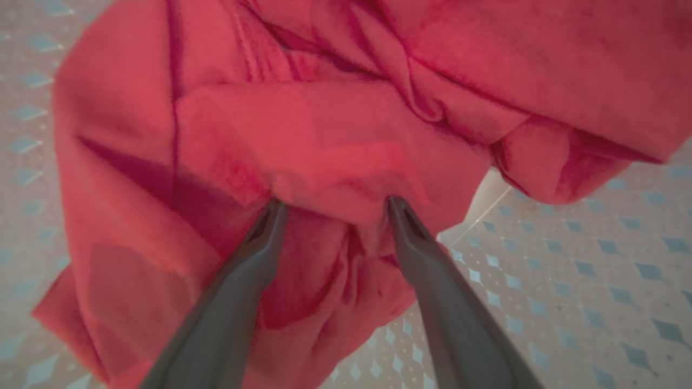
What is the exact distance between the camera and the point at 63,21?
15.2 cm

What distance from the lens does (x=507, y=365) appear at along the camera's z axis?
1.95 inches

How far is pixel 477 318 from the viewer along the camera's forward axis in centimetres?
5.8

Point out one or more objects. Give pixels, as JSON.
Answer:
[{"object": "red clothing", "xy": [324, 135]}]
